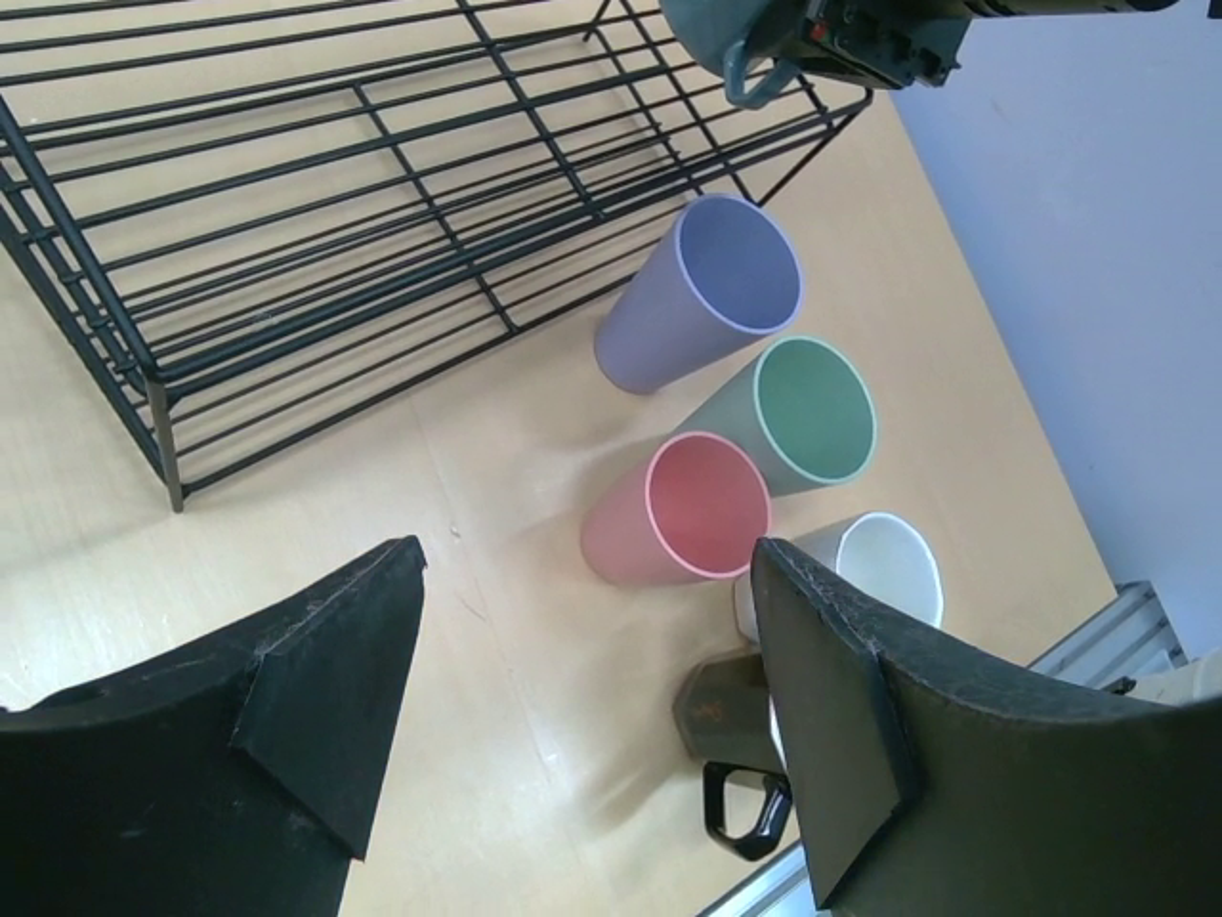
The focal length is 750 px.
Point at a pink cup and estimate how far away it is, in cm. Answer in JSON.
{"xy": [684, 516], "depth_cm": 44.8}
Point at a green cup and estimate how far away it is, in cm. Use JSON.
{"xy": [795, 409], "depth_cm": 46.1}
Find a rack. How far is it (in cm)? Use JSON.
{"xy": [319, 209], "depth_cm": 43.9}
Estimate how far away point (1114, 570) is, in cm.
73.8
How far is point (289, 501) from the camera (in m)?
0.39
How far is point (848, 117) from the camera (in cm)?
46.7
